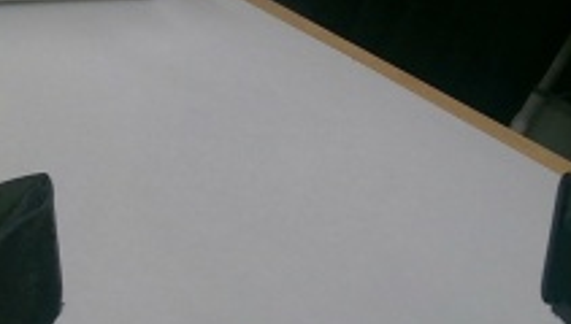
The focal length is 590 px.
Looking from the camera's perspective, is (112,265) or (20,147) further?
(20,147)

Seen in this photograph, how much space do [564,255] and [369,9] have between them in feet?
5.250

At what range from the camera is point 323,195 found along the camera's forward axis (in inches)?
11.85

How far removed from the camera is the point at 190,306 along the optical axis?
0.209 metres

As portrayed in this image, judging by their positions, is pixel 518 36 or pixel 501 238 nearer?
pixel 501 238

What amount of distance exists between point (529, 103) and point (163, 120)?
5.255 ft

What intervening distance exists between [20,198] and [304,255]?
0.182 meters

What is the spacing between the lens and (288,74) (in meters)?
0.421

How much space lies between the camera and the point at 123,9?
0.423 meters

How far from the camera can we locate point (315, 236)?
0.888 ft

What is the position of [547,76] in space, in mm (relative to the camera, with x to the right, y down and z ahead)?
(718, -234, 1663)

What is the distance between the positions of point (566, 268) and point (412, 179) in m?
0.258

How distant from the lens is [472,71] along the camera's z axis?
1.809m

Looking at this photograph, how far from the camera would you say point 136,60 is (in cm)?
36.1

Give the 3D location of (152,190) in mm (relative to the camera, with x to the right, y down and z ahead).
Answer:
(-59, 13, 258)

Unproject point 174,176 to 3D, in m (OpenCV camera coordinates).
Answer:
(-0.052, 0.007, 0.271)

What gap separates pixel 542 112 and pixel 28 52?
1.666m

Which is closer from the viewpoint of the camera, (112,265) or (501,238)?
(112,265)

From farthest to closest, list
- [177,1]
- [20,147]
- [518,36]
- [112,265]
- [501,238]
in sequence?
[518,36] > [177,1] > [501,238] > [20,147] > [112,265]

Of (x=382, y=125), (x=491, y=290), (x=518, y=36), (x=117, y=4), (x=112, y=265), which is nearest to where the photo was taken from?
(x=112, y=265)

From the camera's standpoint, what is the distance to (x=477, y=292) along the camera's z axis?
0.276m

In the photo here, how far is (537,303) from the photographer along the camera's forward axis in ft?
0.931

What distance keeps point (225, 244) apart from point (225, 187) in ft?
0.132
